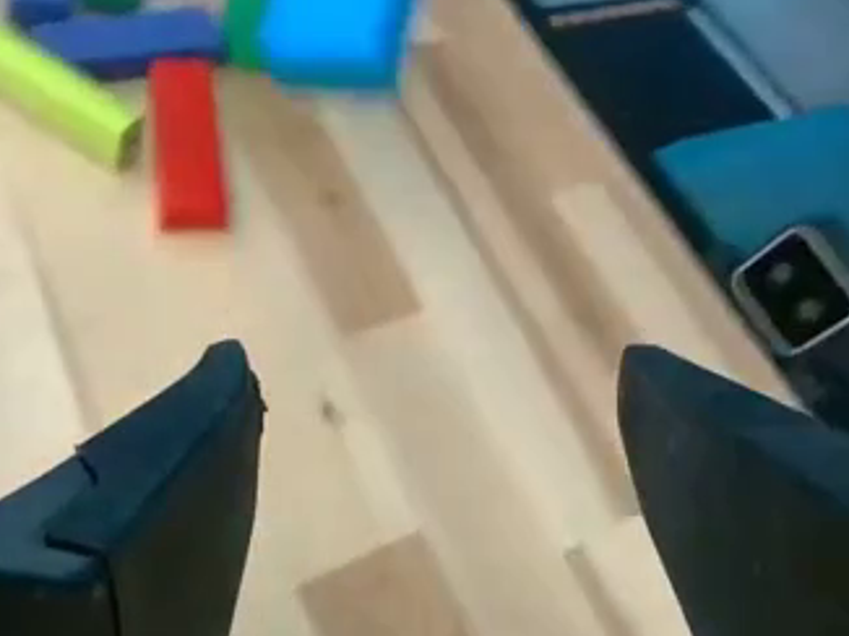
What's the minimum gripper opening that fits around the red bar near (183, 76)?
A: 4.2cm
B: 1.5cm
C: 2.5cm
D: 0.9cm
C
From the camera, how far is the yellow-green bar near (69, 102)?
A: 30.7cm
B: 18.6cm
A
